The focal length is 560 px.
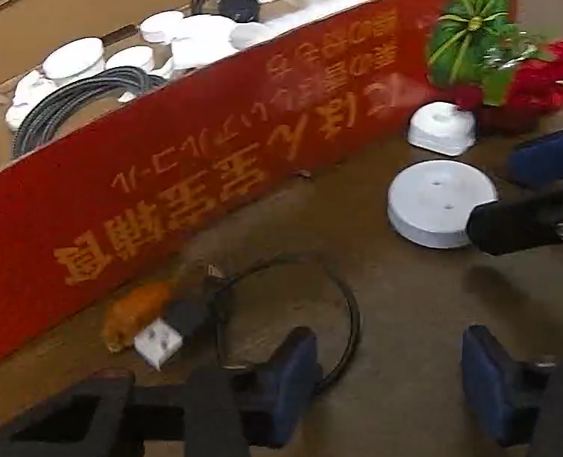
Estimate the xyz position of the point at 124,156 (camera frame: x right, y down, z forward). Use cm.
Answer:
(-5.0, -2.2, 16.9)

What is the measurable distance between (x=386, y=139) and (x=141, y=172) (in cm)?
11.3

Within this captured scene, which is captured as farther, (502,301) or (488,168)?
(488,168)

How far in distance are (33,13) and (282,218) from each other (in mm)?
237

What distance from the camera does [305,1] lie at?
0.918ft

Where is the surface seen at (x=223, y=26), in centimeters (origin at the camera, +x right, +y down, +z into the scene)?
(-3.5, -11.0, 29.4)

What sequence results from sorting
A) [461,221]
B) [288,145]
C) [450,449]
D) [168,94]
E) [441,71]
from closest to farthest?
[450,449] < [168,94] < [461,221] < [288,145] < [441,71]

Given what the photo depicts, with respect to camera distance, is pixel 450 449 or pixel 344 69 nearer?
pixel 450 449

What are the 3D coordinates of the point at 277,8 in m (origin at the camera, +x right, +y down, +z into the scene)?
(-0.007, -0.145, 0.351)

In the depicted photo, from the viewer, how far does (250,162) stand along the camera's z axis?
20.3 centimetres

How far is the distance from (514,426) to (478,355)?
0.028 m

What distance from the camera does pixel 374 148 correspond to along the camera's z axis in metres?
0.236

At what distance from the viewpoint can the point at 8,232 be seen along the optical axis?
15.9cm

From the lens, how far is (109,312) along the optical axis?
18.6 centimetres

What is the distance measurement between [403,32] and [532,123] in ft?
0.239

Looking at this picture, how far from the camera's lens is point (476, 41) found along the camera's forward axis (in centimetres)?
23.3

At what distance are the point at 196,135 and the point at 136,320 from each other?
64 mm

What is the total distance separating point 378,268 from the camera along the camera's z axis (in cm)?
19.1

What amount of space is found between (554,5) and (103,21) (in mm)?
307

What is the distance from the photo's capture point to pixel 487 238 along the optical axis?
17.0 centimetres

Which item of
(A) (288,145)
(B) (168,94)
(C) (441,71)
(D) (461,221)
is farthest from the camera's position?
(C) (441,71)

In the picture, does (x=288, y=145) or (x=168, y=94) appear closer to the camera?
(x=168, y=94)

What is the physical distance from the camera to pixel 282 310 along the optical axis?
0.187 m
